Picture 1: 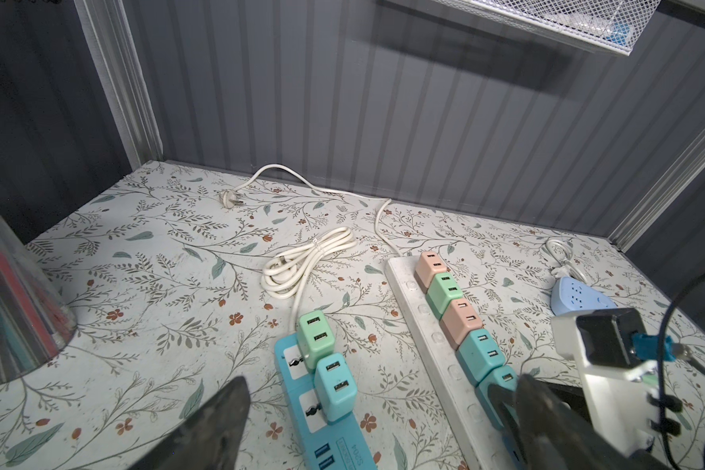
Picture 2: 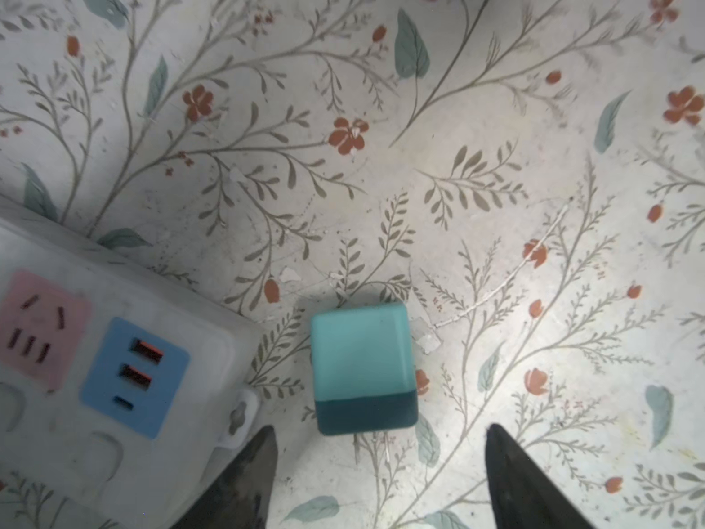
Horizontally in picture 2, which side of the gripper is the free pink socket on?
Left.
